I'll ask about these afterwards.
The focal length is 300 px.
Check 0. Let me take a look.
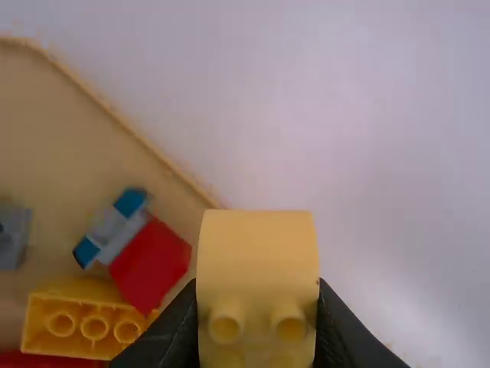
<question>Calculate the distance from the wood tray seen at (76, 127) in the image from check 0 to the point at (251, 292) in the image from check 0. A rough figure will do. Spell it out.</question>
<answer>Five inches.</answer>
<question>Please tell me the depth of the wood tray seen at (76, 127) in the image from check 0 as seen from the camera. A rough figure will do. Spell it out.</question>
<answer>Six inches.</answer>
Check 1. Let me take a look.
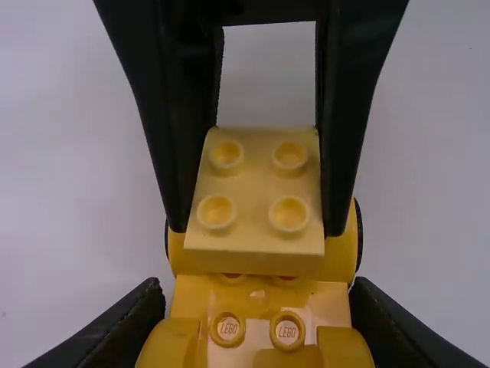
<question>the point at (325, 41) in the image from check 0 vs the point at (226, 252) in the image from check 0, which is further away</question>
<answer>The point at (325, 41) in the image from check 0.</answer>
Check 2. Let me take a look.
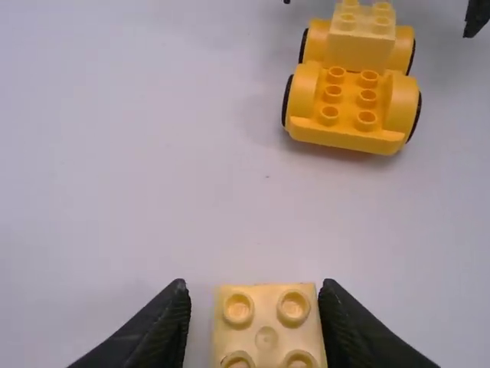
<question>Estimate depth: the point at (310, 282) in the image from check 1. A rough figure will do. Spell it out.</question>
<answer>Three inches.</answer>
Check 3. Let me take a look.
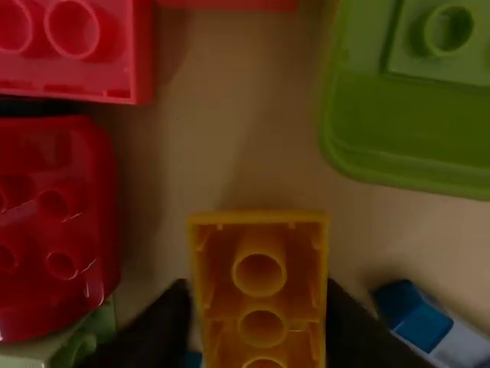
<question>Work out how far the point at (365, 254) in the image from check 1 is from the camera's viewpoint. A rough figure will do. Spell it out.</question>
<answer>Four inches.</answer>
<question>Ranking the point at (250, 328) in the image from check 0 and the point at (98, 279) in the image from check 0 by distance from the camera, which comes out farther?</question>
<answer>The point at (98, 279) in the image from check 0.</answer>
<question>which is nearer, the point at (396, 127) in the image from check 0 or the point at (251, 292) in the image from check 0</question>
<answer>The point at (251, 292) in the image from check 0.</answer>
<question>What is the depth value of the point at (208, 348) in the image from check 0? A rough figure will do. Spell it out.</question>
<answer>Three inches.</answer>
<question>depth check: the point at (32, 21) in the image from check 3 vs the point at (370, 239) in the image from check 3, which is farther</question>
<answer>The point at (370, 239) in the image from check 3.</answer>
